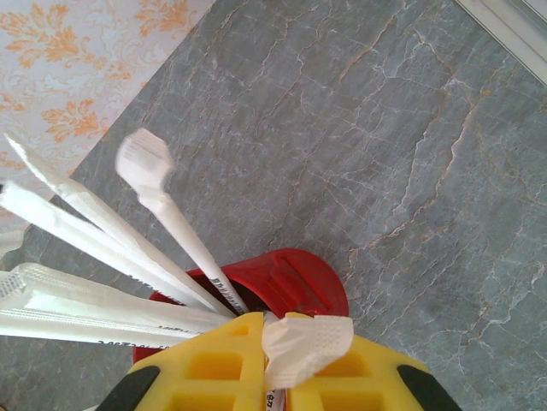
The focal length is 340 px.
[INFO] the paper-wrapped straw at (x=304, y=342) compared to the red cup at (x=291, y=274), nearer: the paper-wrapped straw
